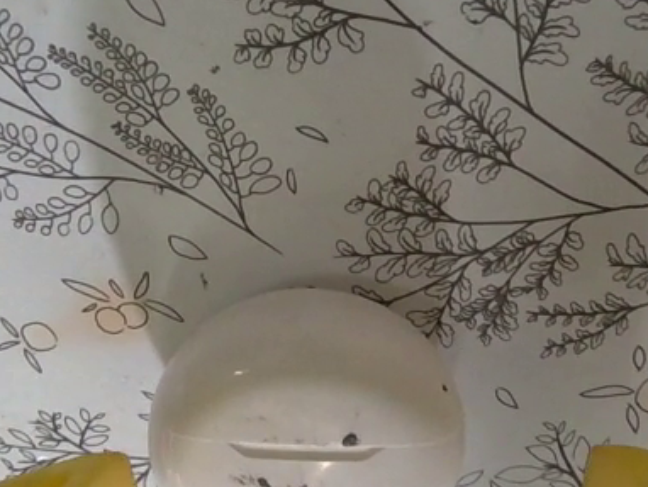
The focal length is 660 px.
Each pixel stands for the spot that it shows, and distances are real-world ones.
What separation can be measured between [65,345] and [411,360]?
5.9 centimetres

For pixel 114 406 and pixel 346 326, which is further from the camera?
pixel 114 406

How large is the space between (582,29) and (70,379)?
0.100m

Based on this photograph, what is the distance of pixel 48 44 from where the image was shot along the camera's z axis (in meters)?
0.094

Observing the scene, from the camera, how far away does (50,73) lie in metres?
0.096

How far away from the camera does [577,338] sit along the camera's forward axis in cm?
11.2

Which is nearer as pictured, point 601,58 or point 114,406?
point 601,58

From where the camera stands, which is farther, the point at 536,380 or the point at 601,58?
the point at 536,380

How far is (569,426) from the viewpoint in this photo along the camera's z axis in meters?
0.119

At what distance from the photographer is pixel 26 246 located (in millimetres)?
106

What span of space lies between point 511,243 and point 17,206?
7.7 centimetres

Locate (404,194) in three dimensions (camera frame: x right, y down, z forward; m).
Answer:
(0.013, -0.008, 0.102)

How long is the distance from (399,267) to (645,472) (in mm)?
46

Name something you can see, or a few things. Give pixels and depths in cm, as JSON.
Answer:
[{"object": "white charging case", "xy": [306, 433], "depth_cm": 9.4}]

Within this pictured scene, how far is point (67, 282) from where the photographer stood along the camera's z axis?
0.109 metres

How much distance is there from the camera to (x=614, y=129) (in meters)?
0.097

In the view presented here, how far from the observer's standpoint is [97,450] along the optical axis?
12.2 centimetres

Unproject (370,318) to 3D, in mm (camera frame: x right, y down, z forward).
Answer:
(7, 11, 97)
